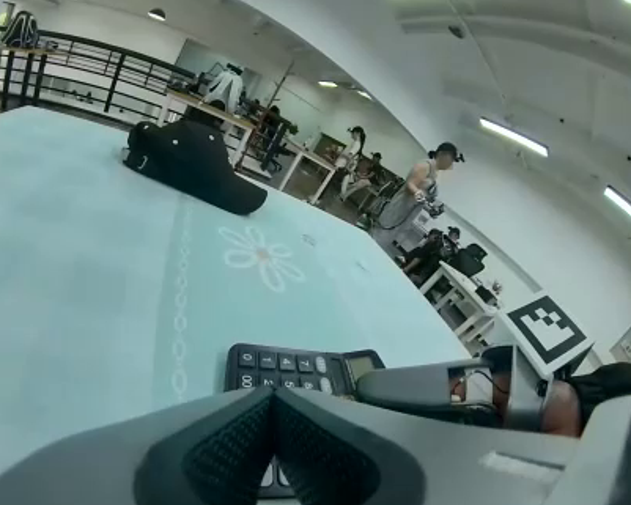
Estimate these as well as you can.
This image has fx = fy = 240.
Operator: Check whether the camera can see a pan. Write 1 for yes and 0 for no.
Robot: 0
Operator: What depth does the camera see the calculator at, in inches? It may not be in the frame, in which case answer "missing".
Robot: 7.5 in
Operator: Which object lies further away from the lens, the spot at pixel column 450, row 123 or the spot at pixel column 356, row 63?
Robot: The spot at pixel column 450, row 123
